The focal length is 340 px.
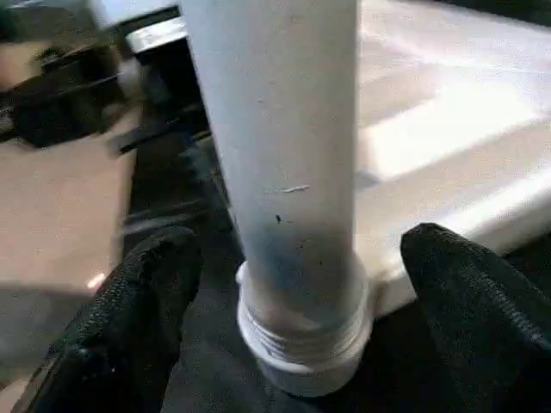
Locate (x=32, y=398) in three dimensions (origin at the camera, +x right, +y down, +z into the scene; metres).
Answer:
(-0.039, 0.031, 0.054)

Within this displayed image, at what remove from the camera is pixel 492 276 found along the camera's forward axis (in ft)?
0.204

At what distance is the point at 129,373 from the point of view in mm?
67

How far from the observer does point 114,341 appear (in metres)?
0.064

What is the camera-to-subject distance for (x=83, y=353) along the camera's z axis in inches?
2.37

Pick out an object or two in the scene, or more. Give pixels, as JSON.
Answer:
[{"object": "leg", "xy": [275, 156]}]

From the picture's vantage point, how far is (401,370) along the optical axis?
17.4 cm

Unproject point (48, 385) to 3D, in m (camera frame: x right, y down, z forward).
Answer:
(-0.038, 0.029, 0.056)

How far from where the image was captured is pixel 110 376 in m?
0.063

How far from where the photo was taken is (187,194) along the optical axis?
0.313 meters

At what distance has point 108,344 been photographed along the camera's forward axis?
0.063 metres
